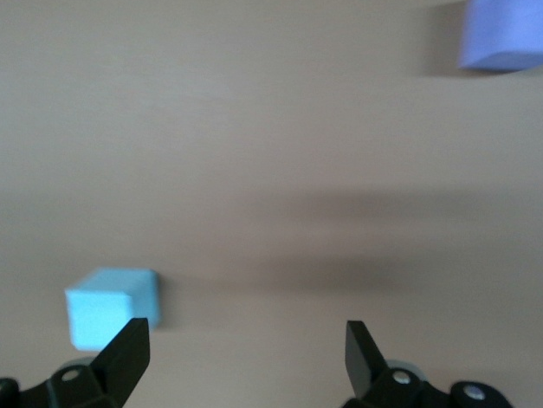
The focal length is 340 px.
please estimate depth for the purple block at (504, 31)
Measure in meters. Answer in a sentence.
Its depth is about 0.26 m.
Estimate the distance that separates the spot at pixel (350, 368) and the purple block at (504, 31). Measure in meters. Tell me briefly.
Looks like 0.28 m.
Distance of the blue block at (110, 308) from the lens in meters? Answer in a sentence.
It's about 0.32 m away.
